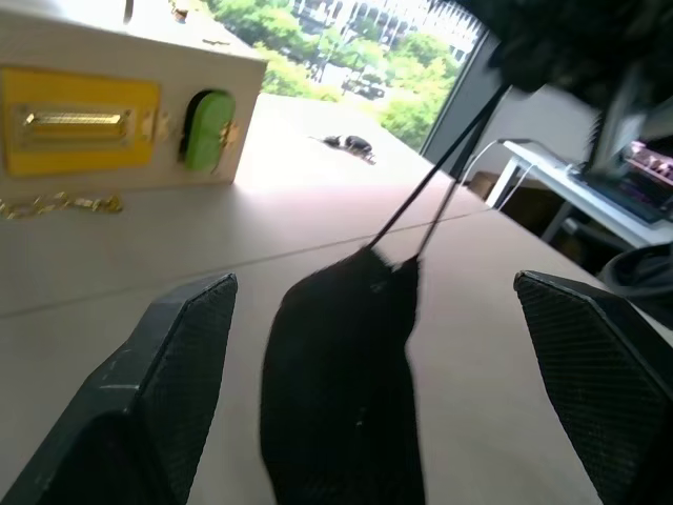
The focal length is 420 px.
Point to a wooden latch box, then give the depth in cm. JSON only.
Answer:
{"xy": [117, 121], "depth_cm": 28.4}

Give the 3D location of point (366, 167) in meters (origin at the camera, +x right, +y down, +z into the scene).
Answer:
(0.040, -0.122, 0.574)

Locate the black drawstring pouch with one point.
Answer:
[343, 394]

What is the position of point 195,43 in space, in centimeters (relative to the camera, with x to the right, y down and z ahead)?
(-10.3, -15.4, 29.8)

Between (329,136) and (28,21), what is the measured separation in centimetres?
40.7

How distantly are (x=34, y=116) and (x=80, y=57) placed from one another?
4.5 centimetres

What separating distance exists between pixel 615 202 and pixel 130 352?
140.1cm

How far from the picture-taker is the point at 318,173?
1.641 ft

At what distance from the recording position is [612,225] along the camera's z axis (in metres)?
1.066

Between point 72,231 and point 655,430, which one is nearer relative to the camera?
point 655,430

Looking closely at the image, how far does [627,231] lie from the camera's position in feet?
3.420

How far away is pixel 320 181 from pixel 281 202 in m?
0.086

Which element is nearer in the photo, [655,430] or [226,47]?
[655,430]

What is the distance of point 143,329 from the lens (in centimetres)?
6.9

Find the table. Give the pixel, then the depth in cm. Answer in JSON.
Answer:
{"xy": [263, 216], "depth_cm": 38.0}

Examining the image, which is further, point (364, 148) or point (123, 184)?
point (364, 148)

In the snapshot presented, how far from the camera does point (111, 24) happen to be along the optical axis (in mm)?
255

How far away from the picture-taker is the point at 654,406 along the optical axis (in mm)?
61

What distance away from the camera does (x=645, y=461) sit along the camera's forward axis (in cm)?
6.2

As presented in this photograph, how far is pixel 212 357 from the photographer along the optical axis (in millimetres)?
84
